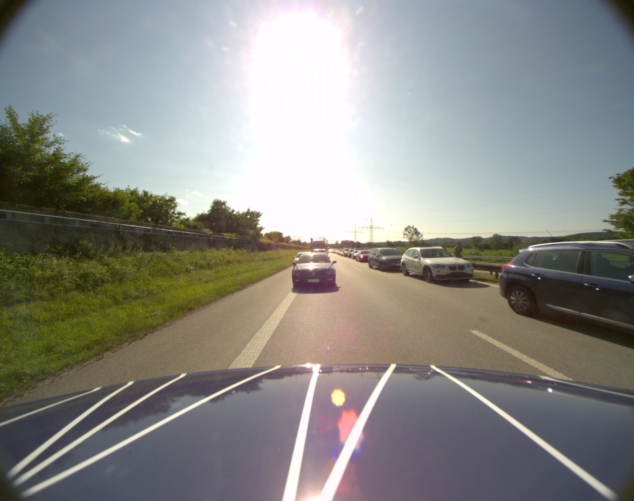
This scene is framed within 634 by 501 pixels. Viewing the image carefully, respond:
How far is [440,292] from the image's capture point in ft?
27.0

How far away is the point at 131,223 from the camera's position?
11.4 m

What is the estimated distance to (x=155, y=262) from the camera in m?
10.5

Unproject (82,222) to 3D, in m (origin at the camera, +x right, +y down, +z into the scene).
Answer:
(-8.55, -1.01, 8.23)

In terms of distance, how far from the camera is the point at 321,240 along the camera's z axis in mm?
40244

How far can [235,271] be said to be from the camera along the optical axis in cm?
1584

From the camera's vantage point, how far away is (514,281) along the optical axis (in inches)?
194

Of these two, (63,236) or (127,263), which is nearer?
(63,236)

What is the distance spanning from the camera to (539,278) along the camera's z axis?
4.35 m

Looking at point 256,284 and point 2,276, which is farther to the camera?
point 256,284

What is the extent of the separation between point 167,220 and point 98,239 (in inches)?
235

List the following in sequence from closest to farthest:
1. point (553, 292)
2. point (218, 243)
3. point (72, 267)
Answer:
point (553, 292) < point (72, 267) < point (218, 243)

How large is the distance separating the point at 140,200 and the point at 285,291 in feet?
35.9

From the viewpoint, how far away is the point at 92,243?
849 centimetres

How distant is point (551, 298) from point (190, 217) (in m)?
25.7

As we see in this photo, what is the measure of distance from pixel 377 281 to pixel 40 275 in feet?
38.5

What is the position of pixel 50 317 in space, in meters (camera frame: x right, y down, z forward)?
(-6.38, 1.60, 5.37)

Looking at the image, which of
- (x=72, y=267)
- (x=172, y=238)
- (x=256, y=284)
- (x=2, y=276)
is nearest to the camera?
(x=2, y=276)

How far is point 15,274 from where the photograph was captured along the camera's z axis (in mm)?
5669

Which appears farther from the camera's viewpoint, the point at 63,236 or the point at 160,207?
the point at 160,207

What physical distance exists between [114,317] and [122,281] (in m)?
2.55

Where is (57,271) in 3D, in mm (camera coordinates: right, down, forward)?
(-7468, 616, 6484)

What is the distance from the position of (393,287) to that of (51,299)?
10781mm
